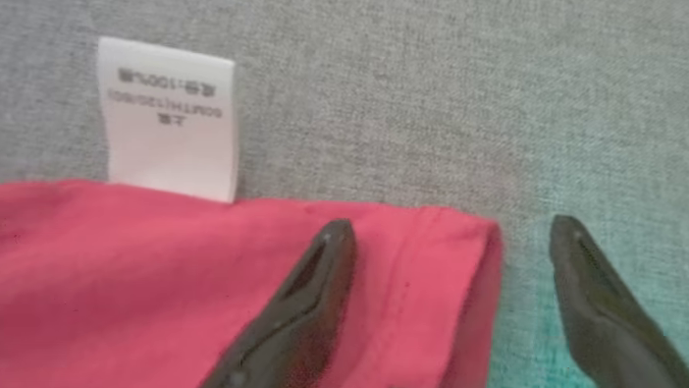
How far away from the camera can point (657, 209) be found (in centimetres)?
10.9

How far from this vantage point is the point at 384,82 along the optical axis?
126 millimetres

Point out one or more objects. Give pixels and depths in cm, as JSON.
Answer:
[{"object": "white care label", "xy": [169, 122], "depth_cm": 10.7}]

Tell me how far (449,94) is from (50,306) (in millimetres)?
96

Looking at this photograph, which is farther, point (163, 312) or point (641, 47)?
point (641, 47)

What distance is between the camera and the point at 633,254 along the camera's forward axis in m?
0.105

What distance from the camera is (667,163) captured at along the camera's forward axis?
0.113 metres

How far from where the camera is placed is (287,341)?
0.080 metres

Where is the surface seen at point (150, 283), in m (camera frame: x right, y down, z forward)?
(-0.036, 0.017, 0.102)

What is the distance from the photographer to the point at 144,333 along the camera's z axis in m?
0.102

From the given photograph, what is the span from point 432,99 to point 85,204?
0.264 feet

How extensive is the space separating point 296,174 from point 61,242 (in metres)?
0.048

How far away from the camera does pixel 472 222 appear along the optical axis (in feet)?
0.329

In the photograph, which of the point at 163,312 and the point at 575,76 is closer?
the point at 163,312

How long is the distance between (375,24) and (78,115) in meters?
0.076

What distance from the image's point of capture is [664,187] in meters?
0.110

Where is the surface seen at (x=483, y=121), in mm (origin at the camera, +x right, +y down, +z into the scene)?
(35, -19, 120)
